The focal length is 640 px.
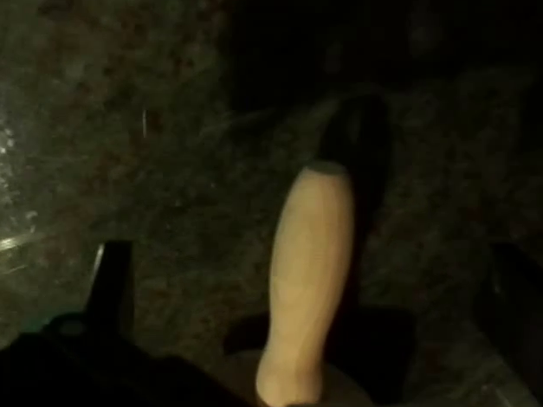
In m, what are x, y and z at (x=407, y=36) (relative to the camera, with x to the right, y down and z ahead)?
(0.041, -0.051, 0.202)

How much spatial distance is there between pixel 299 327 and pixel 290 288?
1.4 centimetres

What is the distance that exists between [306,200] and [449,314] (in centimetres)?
9.7

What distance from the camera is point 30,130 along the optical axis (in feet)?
0.66

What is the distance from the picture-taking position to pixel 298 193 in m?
0.18

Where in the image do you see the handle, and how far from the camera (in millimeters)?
(311, 234), 178 millimeters

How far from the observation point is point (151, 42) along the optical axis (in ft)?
0.64

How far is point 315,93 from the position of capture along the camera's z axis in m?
0.21

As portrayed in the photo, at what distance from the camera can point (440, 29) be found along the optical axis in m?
0.20

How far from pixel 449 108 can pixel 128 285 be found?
0.12 m

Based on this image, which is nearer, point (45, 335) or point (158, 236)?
point (45, 335)

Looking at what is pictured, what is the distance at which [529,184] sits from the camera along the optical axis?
0.23 meters

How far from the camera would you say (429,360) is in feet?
0.83

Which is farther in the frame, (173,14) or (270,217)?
(270,217)

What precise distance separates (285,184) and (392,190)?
0.04 m

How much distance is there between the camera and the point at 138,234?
0.22m

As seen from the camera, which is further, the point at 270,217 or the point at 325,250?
the point at 270,217

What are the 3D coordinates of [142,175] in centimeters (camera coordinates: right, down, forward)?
(-4.4, -1.0, 21.2)
